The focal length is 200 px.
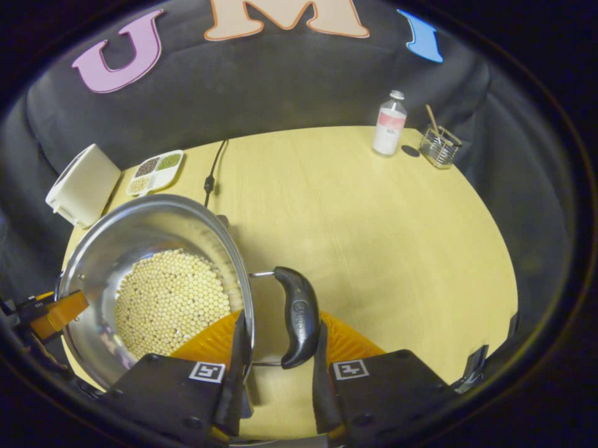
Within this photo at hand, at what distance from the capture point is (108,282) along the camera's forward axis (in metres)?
0.155

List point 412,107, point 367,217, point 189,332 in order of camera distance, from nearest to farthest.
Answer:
point 189,332, point 367,217, point 412,107

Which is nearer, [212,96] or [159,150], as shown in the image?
[212,96]

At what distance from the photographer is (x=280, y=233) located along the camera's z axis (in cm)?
29.4

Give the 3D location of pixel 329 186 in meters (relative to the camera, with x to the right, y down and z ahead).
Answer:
(0.057, -0.077, 0.353)

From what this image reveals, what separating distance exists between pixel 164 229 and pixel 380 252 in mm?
285

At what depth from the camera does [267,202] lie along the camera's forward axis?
1.080 feet

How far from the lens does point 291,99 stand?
0.390m

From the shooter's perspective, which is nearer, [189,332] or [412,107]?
[189,332]

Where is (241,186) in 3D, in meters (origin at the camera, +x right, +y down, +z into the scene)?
(-0.104, -0.078, 0.351)

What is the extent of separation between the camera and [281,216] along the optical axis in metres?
0.313

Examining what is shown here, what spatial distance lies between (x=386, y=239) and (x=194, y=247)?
10.50 inches

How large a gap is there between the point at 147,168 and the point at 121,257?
0.328 metres

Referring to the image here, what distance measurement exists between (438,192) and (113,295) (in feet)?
1.980

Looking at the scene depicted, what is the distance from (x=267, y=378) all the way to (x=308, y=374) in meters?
0.051

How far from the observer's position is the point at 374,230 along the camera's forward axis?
300mm

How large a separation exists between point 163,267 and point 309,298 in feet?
0.559

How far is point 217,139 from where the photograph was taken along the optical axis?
44.3 cm

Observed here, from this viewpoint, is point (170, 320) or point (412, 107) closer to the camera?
point (170, 320)

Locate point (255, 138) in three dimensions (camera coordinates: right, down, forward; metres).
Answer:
(-0.102, -0.245, 0.452)

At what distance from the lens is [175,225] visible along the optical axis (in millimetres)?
171

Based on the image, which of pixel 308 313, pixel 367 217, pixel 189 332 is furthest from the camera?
pixel 367 217

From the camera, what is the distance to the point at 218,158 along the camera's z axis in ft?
1.328
